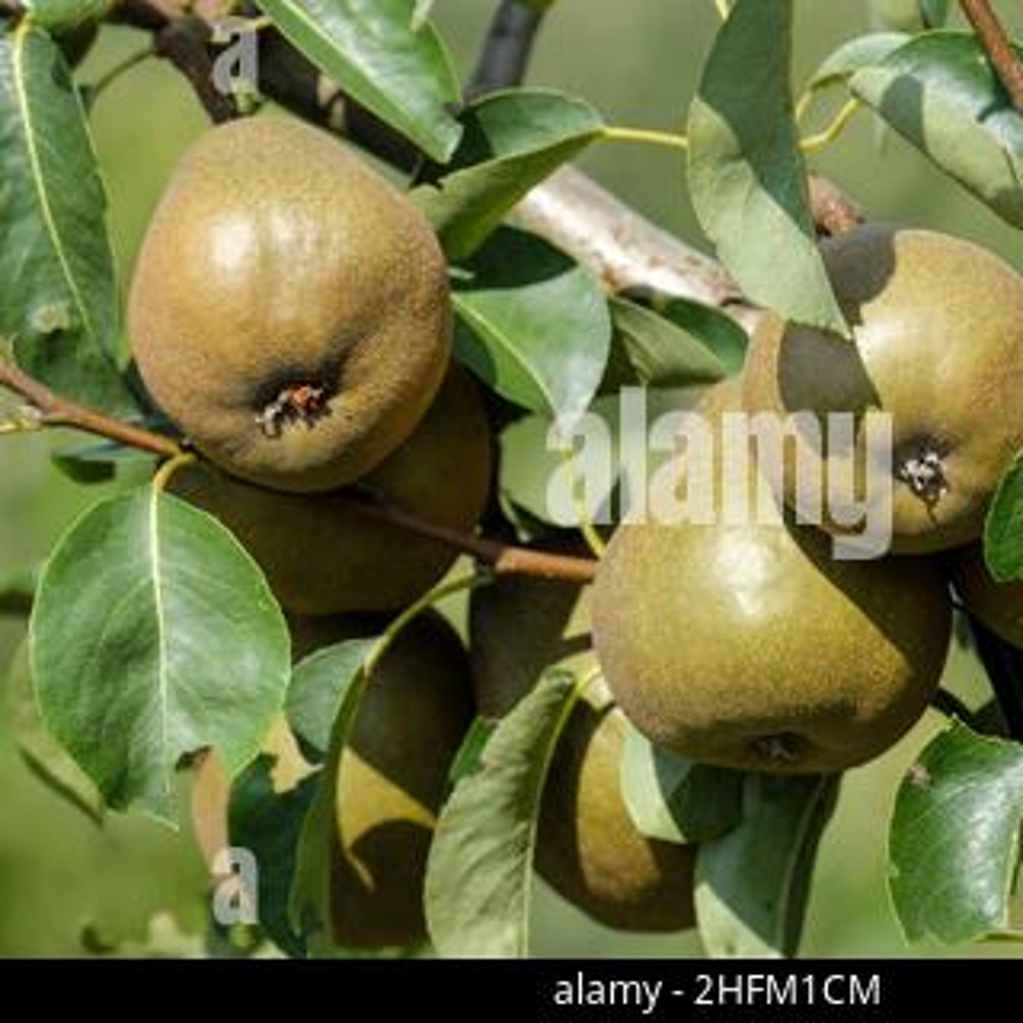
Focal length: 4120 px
### Range to pixel (912, 7) (cm)? No need to be exact.
86 cm

### Is the ripe pear at pixel (765, 637) less than 40 cm from the camera? (yes/no)
No

### Does the pear tree leaf at pixel (155, 647) fall at a range of less than 120 cm from the camera? (yes/no)
Yes

### Find the distance between the green leaf at pixel (1008, 155) and the camera. (Unit: cm) No need to be exact.
79 cm

### Distance of pixel (899, 4) from the lens (cm)? No need to be exact.
87 cm

### depth from camera for pixel (983, 458)
(Unit: cm) No need to be exact.
77 cm

